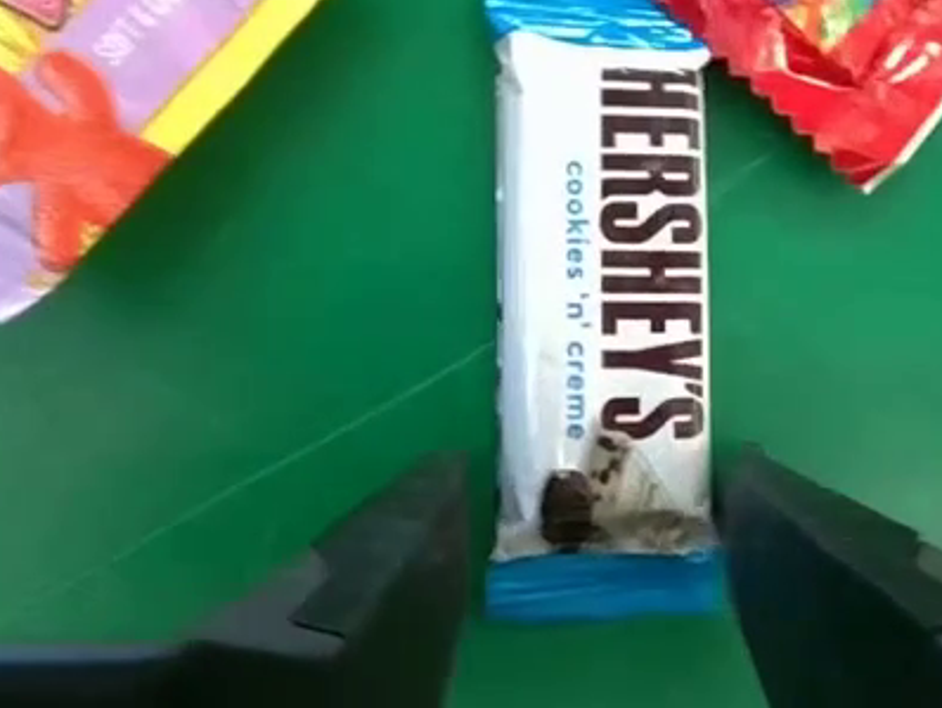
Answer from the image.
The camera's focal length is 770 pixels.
Sideways direction for the yellow packet @ (17, 84) to reach alignment with the gripper, in image terms: right.
The move from the pale blue-white bar @ (602, 275) to the yellow packet @ (17, 84) in camera left/right, up/down and forward/back is 6 centimeters left, 2 centimeters up and 2 centimeters back.
